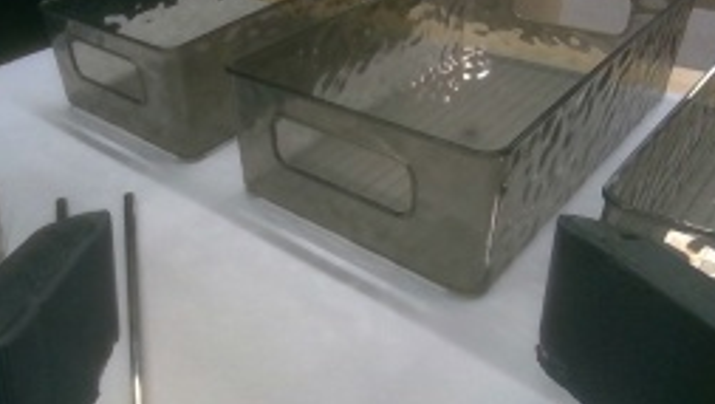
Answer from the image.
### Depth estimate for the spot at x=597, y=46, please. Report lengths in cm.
45.7 cm

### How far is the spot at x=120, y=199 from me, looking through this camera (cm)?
34.7 cm

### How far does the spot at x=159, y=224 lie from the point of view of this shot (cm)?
32.7 cm

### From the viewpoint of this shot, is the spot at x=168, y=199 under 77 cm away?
yep

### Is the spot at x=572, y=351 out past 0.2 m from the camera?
nope

